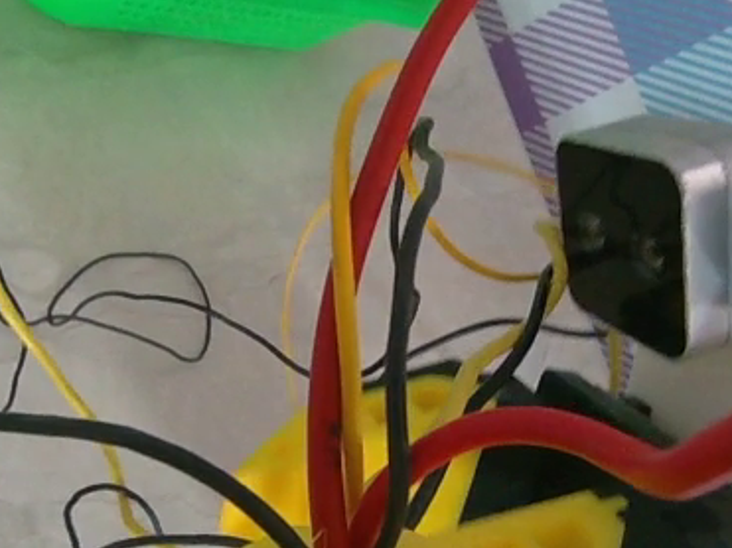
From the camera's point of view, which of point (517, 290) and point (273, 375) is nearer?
point (273, 375)

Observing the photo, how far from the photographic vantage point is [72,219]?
0.330m

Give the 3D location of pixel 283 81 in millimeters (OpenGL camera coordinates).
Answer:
(-49, 113, -455)

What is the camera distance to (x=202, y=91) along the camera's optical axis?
407 millimetres

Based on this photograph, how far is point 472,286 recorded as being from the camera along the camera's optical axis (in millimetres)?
528

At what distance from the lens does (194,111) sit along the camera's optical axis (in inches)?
15.71

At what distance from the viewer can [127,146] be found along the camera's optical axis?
36.2 centimetres

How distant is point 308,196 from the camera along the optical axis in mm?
441

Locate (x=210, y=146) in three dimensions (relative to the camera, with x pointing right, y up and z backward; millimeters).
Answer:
(-81, 66, -398)

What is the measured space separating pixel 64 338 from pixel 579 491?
0.739 ft

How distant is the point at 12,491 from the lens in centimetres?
27.9

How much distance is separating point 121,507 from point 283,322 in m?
0.129

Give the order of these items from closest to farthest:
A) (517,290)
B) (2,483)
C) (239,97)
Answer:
1. (2,483)
2. (239,97)
3. (517,290)

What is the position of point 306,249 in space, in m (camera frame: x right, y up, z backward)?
(-0.033, 0.014, -0.426)

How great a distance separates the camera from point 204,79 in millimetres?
411

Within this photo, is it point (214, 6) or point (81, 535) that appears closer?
point (81, 535)

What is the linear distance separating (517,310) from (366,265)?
0.152 m

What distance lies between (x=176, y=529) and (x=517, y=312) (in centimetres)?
31.5

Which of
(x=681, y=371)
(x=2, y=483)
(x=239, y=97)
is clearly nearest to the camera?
(x=681, y=371)

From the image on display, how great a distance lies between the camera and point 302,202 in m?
0.435

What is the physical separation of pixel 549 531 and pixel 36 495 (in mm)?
221

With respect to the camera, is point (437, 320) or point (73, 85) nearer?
point (73, 85)

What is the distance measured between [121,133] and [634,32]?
1.531 ft
